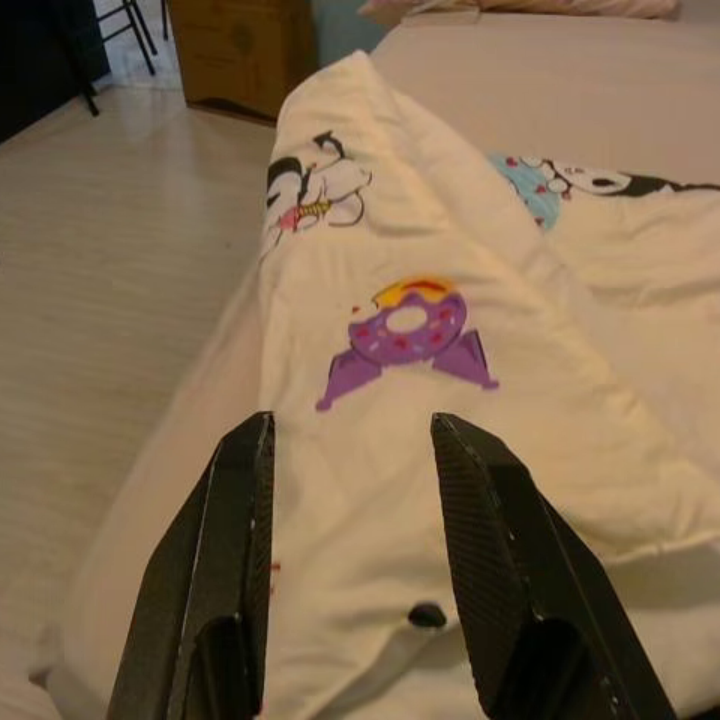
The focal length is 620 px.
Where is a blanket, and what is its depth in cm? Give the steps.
Position in the image: (422, 291)
Edges: (261, 388), (702, 380)
Size in the image = √((702 - 261)² + (388 - 380)²) = 441 px
Physical size ≈ 33.6 cm
Depth = focal length × physical size / size in the image = 620 × 33.6 / 441 = 47.2 cm
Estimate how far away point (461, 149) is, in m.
0.597
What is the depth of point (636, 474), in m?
0.301
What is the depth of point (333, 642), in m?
0.286
